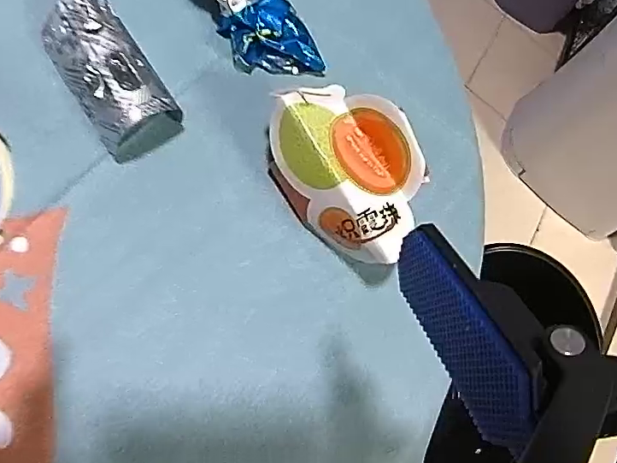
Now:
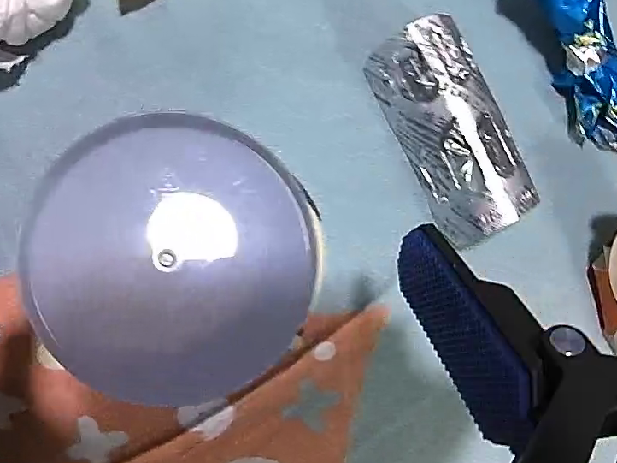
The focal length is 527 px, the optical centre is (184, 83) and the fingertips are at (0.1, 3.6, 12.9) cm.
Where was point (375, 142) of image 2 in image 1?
[53, 93]
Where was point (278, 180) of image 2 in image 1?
out of view
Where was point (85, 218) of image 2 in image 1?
out of view
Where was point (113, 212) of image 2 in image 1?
out of view
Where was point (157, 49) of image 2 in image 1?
out of view
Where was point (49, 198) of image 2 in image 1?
out of view
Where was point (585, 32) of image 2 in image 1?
out of view
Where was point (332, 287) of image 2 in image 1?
[20, 195]
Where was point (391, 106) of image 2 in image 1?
[58, 64]
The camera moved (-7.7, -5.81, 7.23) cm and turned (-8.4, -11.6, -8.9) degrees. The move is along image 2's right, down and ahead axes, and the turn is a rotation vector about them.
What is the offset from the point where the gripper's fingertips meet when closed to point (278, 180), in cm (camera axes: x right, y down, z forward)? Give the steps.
In image 1: out of view, so can't triangulate
Depth ≈ 12.6 cm
Right of the camera = (x - centre x) * depth / focal length = (278 - 184) * 12.6 / 527 = 2.2 cm
Down from the camera = (y - centre y) * depth / focal length = (180 - 83) * 12.6 / 527 = 2.3 cm
Offset = (right, down, depth) - fingertips = (2.2, 2.3, 12.6) - (0.1, 3.6, 12.9) = (2.1, -1.3, -0.3) cm
Between the fingers? maybe
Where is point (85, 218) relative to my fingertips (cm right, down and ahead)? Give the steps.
In image 1: out of view, so can't triangulate
Depth ≈ 12.4 cm
Right of the camera = (x - centre x) * depth / focal length = (85 - 184) * 12.4 / 527 = -2.3 cm
Down from the camera = (y - centre y) * depth / focal length = (218 - 83) * 12.4 / 527 = 3.2 cm
Offset = (right, down, depth) - fingertips = (-2.3, 3.2, 12.4) - (0.1, 3.6, 12.9) = (-2.4, -0.4, -0.5) cm
Between the fingers? maybe
